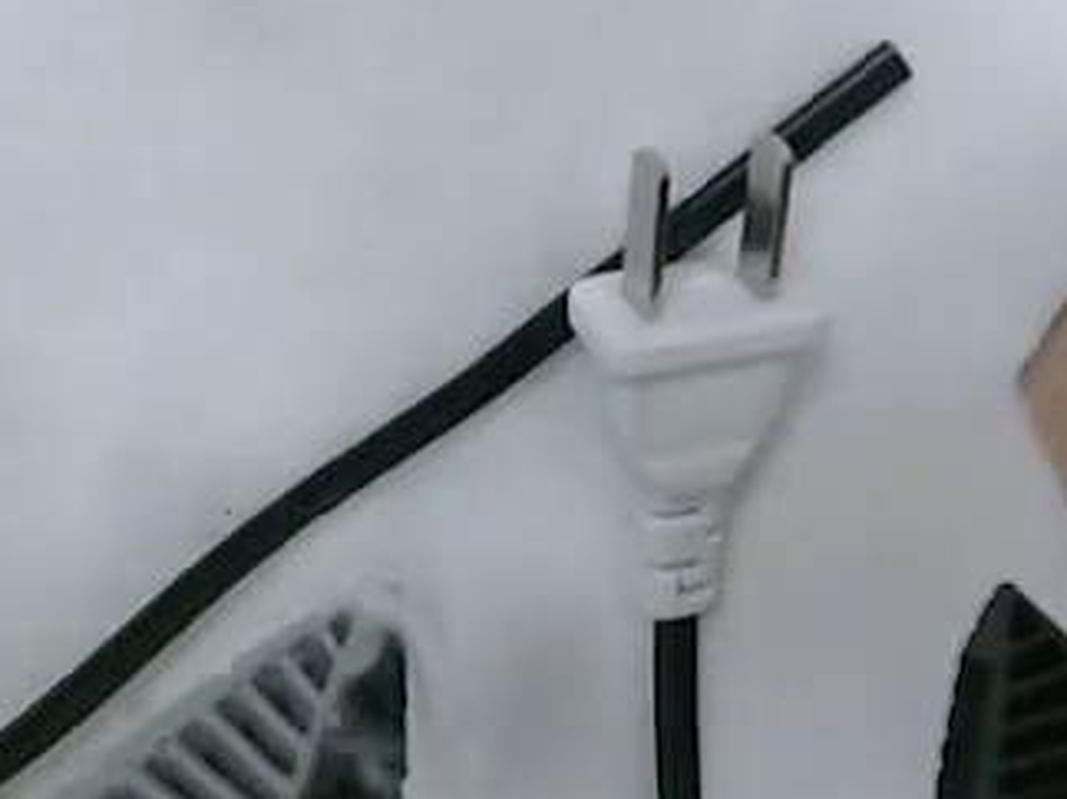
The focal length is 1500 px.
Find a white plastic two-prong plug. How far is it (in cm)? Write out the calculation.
Position in the image: (698, 348)
Endpoints: (609, 395), (803, 357)
Apparent size = √((803 − 609)² + (395 − 357)²) = 198 px
Real size ≈ 2.1 cm
Distance from the camera = focal length × real size ÷ apparent size = 1500 × 2.1 ÷ 198 = 15.9 cm
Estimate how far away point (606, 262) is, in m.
0.154
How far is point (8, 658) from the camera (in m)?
0.175
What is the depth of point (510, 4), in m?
0.143
